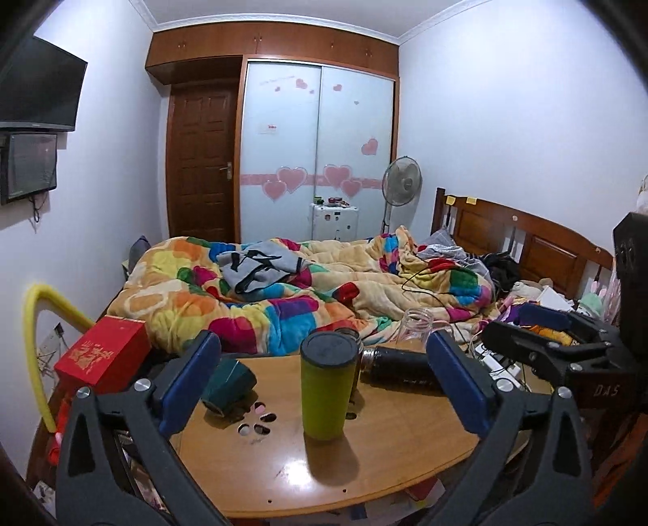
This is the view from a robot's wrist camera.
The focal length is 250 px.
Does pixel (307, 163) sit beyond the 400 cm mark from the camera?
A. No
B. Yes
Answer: A
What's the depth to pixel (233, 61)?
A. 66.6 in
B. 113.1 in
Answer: A
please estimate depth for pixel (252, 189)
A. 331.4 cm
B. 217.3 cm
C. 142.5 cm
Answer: B
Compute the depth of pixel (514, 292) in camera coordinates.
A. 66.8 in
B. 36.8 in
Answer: B
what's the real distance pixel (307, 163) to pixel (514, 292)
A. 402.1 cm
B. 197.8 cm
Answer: B
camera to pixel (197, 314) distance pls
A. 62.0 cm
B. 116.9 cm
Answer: A
